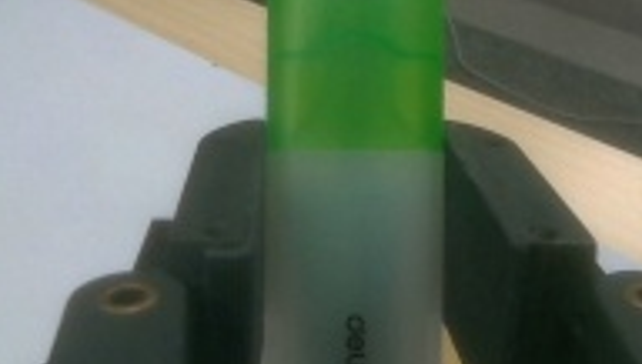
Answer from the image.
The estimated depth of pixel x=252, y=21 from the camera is 0.514 meters.
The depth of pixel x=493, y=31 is 1.740 meters.
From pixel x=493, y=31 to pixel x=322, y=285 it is 1.749 meters.
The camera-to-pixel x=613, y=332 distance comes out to 0.065 meters.
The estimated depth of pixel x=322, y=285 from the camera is 0.081 meters.
